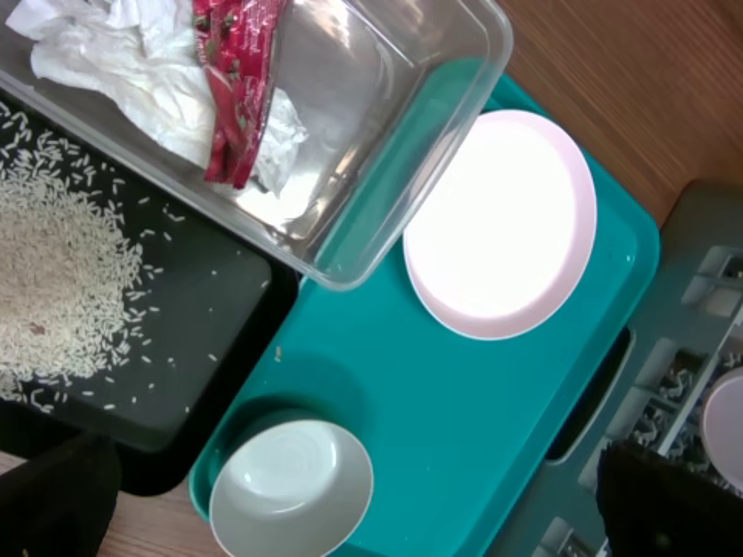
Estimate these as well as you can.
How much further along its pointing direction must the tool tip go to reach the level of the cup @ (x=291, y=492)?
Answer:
22.1cm from the fingertips.
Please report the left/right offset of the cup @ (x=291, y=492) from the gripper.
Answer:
Best guess: 5.7cm left.
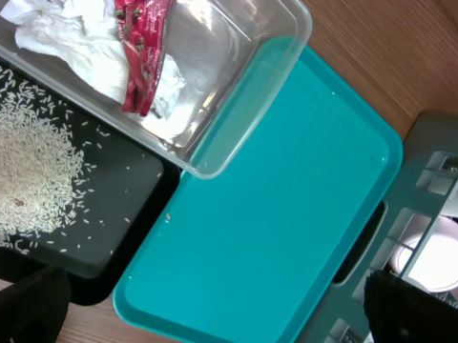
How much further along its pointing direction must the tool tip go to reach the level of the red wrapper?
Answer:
24.8cm from the fingertips.
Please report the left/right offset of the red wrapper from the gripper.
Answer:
Best guess: 7.0cm left.
